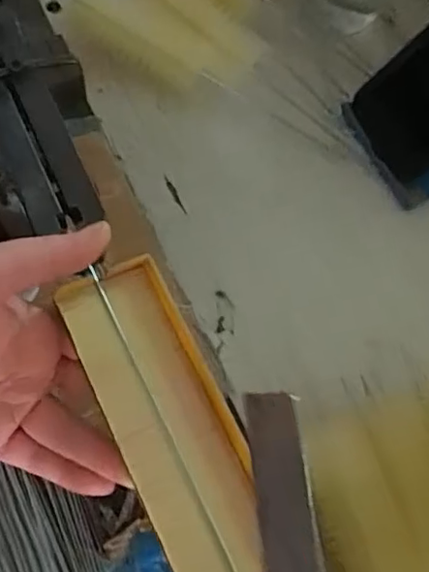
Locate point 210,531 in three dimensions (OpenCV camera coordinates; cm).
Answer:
(-0.3, 9.5, 23.5)

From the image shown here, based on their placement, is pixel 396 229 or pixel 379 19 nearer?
pixel 396 229

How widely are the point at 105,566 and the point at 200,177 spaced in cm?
26.8

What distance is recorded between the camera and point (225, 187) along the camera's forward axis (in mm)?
438

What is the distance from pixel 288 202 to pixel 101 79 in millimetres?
177

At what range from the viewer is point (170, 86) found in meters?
0.43

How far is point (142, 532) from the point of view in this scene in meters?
0.33

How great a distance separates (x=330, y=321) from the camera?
1.382ft

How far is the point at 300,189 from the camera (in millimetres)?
445

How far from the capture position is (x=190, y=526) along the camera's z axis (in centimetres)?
23.3

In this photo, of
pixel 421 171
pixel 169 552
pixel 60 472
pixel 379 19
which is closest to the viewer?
pixel 169 552

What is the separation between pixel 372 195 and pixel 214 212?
121 mm

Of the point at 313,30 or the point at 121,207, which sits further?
the point at 313,30

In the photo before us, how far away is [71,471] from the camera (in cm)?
24.9

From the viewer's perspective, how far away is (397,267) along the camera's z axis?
0.44 metres

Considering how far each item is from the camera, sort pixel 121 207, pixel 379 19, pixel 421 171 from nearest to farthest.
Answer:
1. pixel 121 207
2. pixel 421 171
3. pixel 379 19

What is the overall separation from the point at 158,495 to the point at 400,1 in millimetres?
440

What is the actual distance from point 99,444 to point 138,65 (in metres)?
0.30

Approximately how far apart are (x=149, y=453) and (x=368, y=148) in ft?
1.02

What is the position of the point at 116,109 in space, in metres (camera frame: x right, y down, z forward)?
(-0.078, -0.142, 0.436)

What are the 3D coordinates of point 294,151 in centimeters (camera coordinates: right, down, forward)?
(6.1, -10.6, 44.7)

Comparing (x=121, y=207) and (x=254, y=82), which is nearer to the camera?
(x=121, y=207)

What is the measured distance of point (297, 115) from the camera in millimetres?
447
